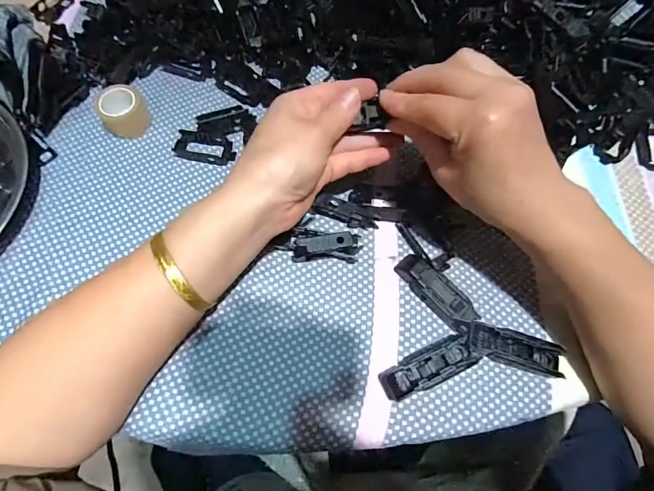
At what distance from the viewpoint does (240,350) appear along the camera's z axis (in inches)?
10.70

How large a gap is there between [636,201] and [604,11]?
158mm

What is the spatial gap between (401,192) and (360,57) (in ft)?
0.421

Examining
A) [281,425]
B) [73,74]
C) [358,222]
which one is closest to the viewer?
[281,425]

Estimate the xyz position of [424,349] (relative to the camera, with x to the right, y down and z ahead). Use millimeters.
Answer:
(68, 72, 275)

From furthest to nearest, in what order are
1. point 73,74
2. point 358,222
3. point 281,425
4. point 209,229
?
1. point 73,74
2. point 358,222
3. point 281,425
4. point 209,229

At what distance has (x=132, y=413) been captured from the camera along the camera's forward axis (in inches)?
10.04

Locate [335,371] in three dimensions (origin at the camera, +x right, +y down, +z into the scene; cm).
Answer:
(0.6, 8.6, 26.9)

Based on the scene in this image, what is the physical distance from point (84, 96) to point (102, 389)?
0.266m

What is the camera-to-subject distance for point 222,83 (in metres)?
0.363

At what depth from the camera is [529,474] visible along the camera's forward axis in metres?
0.446

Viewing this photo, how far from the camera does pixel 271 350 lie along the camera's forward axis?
272 millimetres

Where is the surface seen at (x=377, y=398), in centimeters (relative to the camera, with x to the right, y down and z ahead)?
(3.4, 10.2, 26.4)

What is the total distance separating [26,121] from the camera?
311 millimetres

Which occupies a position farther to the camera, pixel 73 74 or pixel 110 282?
pixel 73 74

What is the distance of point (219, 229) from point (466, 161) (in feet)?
0.463

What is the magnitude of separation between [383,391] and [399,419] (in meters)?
0.020

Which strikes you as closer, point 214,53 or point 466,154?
point 466,154

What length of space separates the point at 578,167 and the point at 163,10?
0.398m

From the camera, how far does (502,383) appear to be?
10.61 inches

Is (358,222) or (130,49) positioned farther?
(130,49)

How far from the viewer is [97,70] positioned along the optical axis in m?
0.349

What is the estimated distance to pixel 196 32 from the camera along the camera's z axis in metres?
0.362
